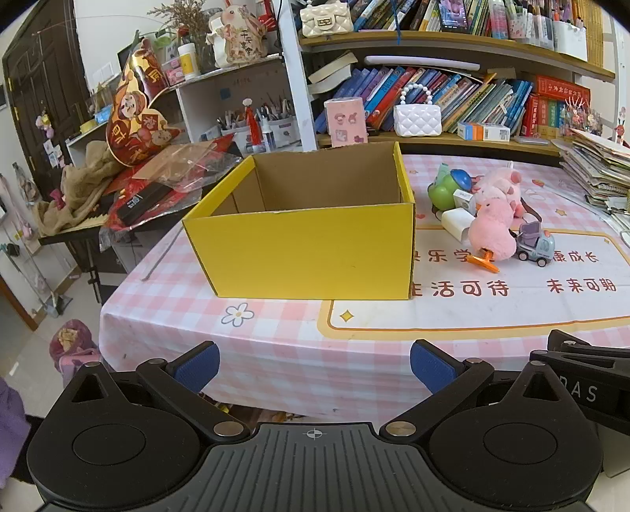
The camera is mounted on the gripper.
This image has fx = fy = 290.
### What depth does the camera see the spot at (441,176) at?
Approx. 17.6 inches.

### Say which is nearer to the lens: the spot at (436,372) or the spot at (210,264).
The spot at (436,372).

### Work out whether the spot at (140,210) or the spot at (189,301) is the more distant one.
The spot at (140,210).

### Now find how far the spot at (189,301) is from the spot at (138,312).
Approx. 3.5 inches.

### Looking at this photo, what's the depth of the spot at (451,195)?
Approx. 16.2 inches.

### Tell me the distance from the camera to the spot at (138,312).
Approx. 14.6 inches.

